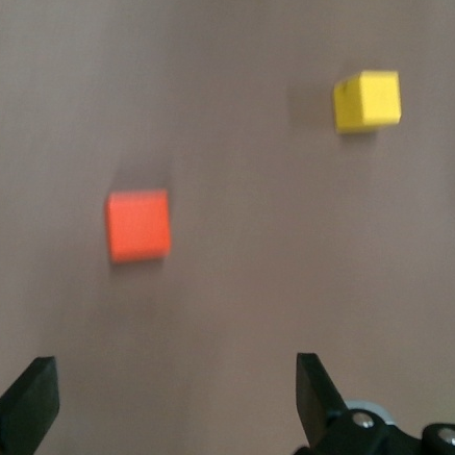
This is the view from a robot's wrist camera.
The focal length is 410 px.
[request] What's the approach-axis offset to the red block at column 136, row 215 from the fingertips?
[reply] 178 mm
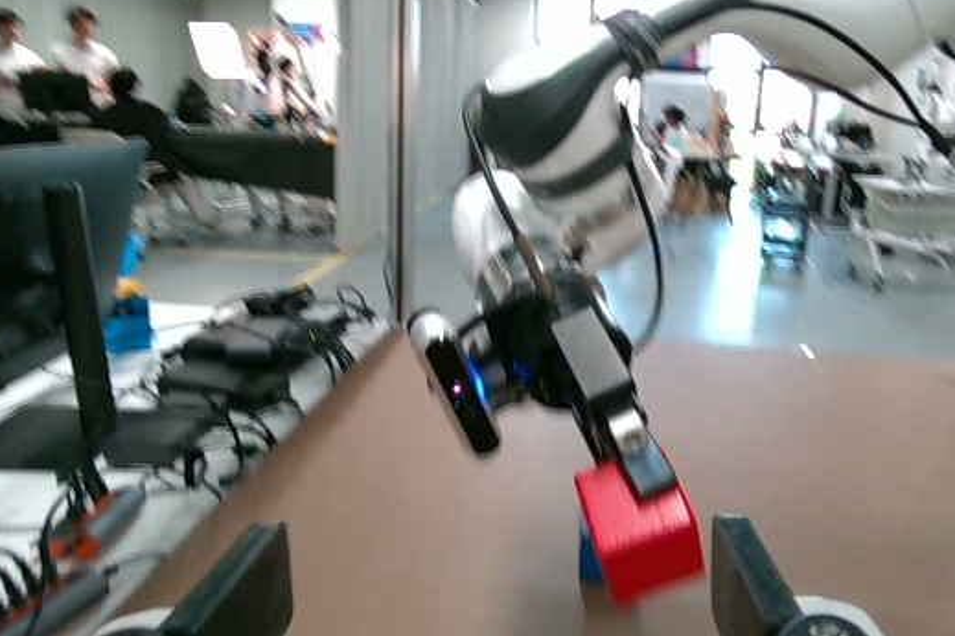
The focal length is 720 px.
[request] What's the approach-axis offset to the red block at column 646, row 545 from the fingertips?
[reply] 242 mm
